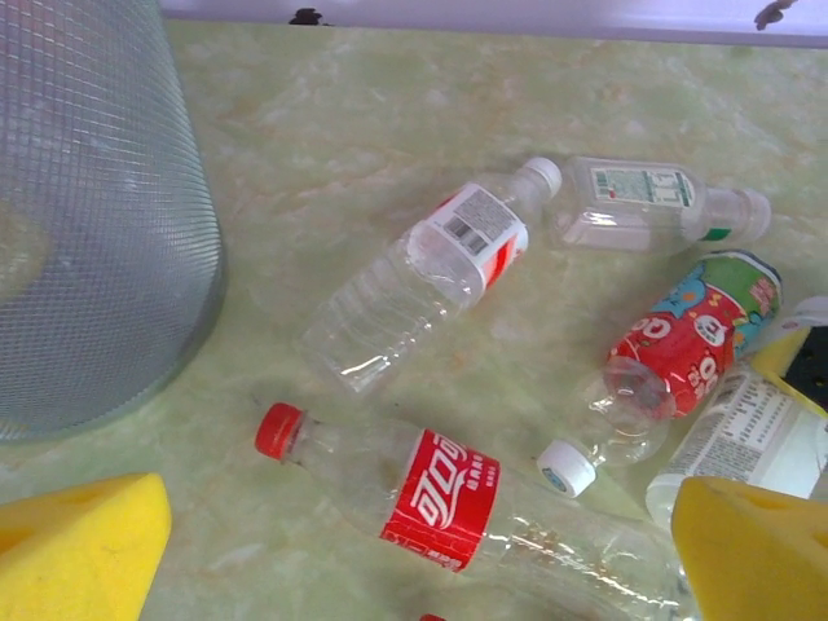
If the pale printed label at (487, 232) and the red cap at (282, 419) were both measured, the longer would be the pale printed label.
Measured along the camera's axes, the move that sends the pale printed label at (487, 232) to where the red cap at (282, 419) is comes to 11.8 cm left, 11.0 cm down and 4.2 cm back.
